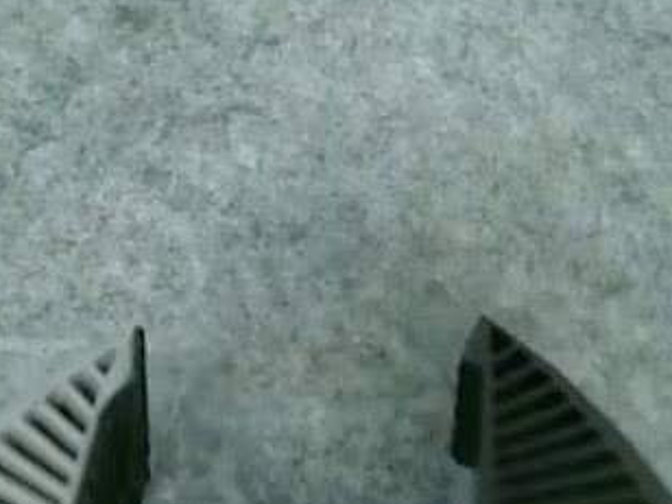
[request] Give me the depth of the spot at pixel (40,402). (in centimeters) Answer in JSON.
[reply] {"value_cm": 10.5}
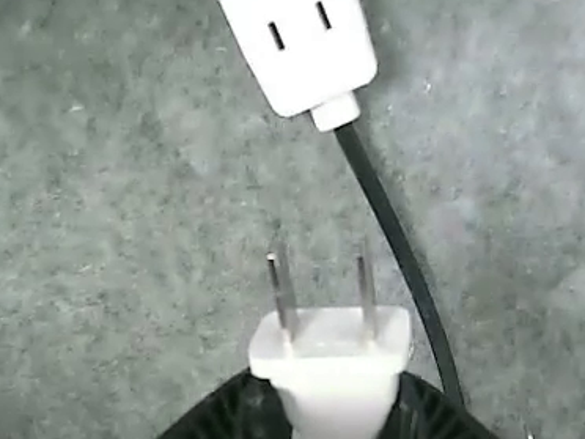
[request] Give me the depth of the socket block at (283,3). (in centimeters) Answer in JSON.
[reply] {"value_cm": 17.5}
